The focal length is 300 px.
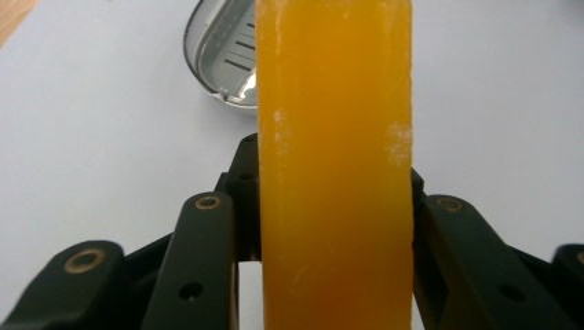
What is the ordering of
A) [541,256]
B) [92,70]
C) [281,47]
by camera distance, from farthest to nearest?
[92,70] > [541,256] > [281,47]

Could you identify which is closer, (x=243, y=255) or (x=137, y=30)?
(x=243, y=255)

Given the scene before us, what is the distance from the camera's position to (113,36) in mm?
259

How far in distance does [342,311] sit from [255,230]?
1.23 inches

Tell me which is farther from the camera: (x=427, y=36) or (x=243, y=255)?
(x=427, y=36)

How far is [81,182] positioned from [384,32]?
0.264 m

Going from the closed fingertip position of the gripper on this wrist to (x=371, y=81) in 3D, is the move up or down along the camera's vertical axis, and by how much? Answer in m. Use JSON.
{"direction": "up", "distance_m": 0.022}

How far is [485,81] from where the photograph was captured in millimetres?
239

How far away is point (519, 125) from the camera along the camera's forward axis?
0.769 feet

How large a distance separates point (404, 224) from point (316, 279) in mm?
25

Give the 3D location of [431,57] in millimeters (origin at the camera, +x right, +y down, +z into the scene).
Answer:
(114, -89, 244)

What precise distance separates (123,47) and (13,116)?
0.109 m

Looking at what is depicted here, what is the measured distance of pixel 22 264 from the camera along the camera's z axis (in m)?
0.236

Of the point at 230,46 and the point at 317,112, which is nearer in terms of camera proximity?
the point at 317,112

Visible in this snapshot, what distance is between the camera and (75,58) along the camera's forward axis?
0.258 metres

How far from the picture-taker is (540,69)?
239 millimetres

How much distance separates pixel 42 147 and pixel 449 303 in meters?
0.308

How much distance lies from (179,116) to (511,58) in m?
0.276

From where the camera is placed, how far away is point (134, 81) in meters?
0.253

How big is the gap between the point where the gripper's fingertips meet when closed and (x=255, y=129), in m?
0.141

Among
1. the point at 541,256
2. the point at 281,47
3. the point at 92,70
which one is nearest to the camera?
the point at 281,47

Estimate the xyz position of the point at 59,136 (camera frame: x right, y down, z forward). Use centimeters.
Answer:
(-19.5, -2.4, 24.8)

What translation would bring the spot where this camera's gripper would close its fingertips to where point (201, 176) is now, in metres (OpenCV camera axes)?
(-0.082, 0.007, 0.129)

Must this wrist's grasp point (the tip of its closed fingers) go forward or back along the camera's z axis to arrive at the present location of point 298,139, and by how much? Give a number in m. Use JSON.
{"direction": "back", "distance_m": 0.041}

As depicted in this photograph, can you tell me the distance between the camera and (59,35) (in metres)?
0.261

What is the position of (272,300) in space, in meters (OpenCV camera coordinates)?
(-0.005, 0.034, 0.074)

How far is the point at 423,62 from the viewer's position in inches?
9.58
